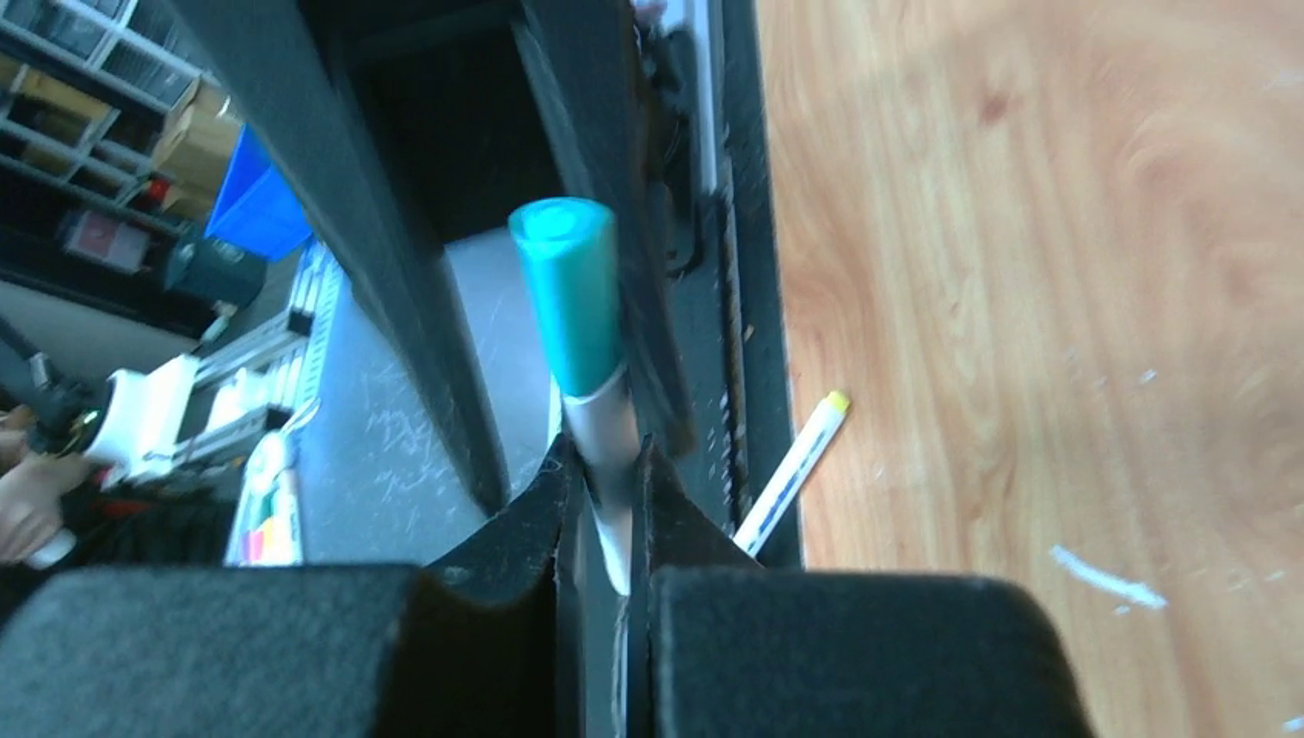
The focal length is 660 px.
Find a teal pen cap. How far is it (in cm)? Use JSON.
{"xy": [563, 226], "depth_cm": 8.8}
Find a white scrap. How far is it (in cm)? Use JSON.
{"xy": [1101, 580], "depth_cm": 22.3}
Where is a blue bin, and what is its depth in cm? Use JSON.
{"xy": [256, 222], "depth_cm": 76.4}
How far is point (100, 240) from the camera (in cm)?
369.9
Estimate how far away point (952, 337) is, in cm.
28.1
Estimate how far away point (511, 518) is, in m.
0.095
